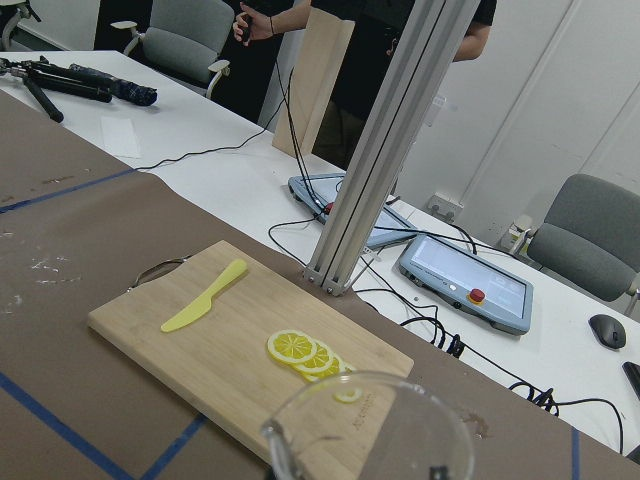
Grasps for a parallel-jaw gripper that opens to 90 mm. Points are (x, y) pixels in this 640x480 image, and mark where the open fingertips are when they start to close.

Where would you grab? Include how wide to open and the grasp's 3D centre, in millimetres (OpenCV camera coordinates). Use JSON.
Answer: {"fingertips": [[257, 413], [286, 428]], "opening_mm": 33, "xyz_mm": [-49, 182, 461]}

